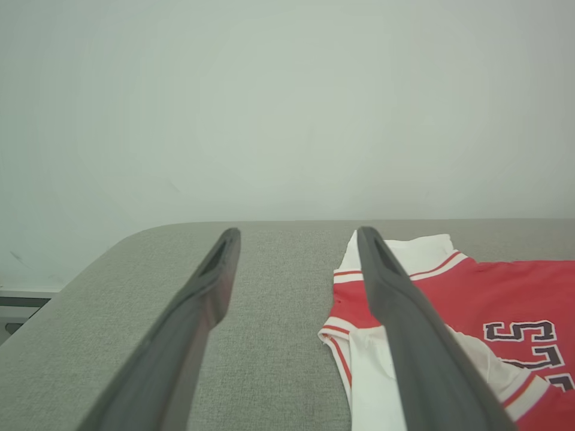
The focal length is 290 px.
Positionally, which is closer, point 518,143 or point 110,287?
point 110,287

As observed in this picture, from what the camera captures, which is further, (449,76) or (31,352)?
(449,76)

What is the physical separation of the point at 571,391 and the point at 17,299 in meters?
1.176

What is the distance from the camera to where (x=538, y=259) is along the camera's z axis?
0.367 m

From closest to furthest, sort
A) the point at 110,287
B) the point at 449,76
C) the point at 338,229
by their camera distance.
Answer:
1. the point at 110,287
2. the point at 338,229
3. the point at 449,76

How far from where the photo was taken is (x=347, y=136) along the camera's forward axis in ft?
2.088

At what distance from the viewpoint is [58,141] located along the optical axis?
681mm

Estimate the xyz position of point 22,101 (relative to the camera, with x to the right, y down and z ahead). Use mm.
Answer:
(-596, -257, 653)

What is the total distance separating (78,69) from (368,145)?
0.639 m

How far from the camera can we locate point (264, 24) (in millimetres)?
572

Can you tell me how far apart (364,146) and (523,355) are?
49.0 centimetres

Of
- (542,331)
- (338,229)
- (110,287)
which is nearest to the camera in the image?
(542,331)

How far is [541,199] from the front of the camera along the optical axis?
0.657 m

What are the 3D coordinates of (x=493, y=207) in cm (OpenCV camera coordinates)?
(48.8, -2.0, 67.1)

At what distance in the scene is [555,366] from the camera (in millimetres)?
224

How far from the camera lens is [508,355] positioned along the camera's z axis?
0.781 feet

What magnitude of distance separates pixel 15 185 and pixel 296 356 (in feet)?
2.834

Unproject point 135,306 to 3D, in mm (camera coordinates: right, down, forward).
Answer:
(-174, 104, 330)

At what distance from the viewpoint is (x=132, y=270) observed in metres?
0.410

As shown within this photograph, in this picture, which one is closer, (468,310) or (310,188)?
(468,310)

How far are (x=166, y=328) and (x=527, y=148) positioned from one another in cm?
80.3

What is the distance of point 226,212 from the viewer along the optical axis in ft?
2.349

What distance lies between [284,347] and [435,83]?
1.938ft
